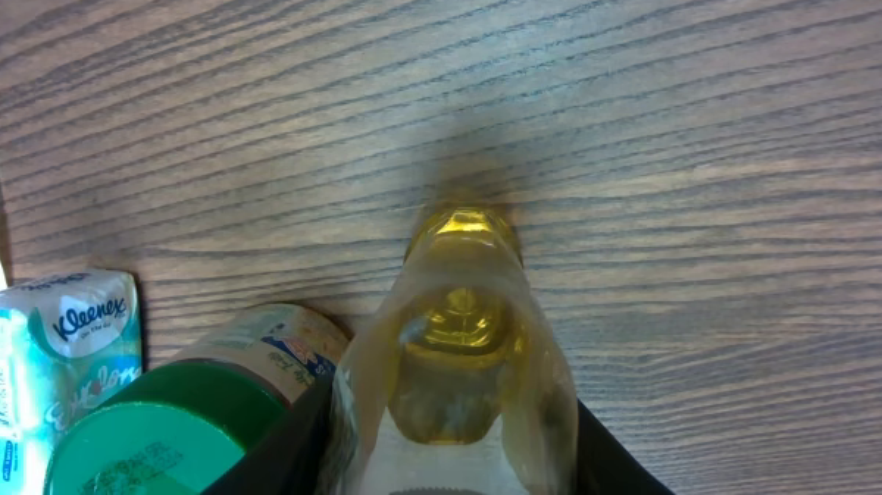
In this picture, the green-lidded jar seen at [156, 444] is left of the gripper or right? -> Left
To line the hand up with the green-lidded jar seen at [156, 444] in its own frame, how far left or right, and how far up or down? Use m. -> Left by 0.077 metres and down by 0.030 metres
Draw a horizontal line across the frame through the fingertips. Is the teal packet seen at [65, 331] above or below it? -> Above
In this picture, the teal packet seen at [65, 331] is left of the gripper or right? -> Left
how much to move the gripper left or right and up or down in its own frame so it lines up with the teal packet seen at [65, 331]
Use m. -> Left by 0.139 metres and down by 0.033 metres
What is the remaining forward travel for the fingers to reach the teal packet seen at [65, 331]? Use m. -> 0.065 metres
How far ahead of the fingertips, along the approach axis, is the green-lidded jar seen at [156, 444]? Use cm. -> 1.5 centimetres
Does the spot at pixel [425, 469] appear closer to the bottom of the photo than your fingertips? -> Yes
